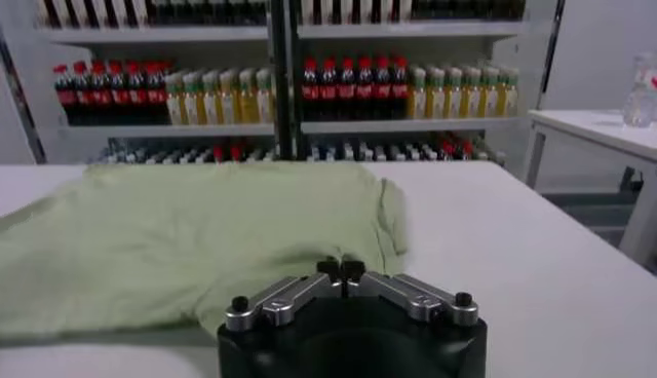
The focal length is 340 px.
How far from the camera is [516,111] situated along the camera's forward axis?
136.7cm

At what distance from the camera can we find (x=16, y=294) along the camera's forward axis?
32.1 cm

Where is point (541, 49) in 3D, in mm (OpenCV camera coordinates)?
(769, -516, 1222)

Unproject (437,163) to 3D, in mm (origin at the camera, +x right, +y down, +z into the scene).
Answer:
(211, -53, 669)

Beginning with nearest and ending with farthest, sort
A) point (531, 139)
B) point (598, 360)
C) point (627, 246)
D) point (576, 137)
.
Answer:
point (598, 360), point (627, 246), point (576, 137), point (531, 139)

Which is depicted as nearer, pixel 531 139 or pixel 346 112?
pixel 531 139

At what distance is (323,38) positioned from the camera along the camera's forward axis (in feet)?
4.925

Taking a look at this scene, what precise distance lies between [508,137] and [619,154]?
663mm

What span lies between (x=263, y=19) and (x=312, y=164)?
887mm

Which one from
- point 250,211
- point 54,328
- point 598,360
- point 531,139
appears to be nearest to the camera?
point 598,360

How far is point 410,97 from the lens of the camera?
53.50 inches

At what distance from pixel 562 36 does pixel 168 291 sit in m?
2.221

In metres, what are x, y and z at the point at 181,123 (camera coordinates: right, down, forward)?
(-0.620, -0.274, 1.376)

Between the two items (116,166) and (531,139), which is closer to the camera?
(116,166)

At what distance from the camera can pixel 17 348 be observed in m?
0.267

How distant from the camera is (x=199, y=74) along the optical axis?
55.23 inches

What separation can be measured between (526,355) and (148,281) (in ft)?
1.121

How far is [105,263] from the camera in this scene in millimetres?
368

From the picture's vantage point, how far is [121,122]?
1382 millimetres

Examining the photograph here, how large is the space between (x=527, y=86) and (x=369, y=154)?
2.205ft

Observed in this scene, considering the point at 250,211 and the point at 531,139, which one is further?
the point at 531,139

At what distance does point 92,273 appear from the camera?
0.349 m

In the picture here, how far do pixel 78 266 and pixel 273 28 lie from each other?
1.027 m
